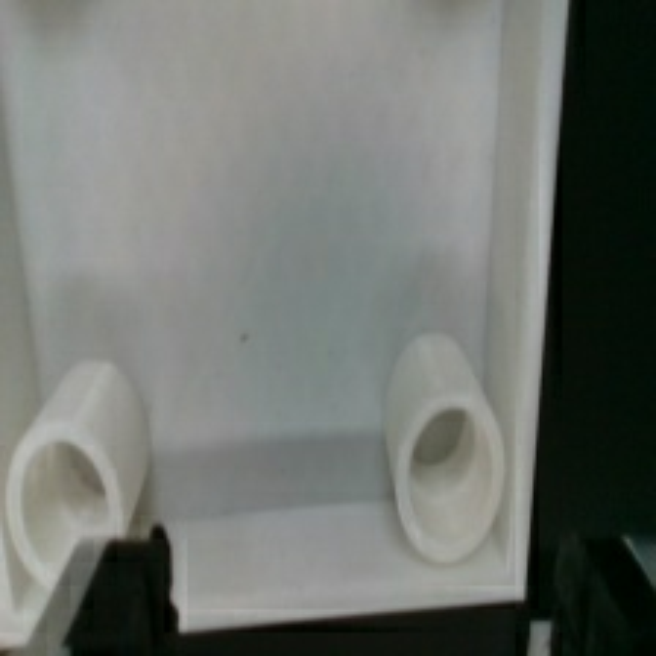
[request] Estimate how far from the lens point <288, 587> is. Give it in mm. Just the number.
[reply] 140
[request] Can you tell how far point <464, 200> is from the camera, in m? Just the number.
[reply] 0.151
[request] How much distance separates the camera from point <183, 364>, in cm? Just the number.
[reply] 15.3
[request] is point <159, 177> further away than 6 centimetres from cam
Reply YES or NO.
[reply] YES.
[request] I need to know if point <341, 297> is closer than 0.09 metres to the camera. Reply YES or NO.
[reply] NO.
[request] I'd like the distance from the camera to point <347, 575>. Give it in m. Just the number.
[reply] 0.142
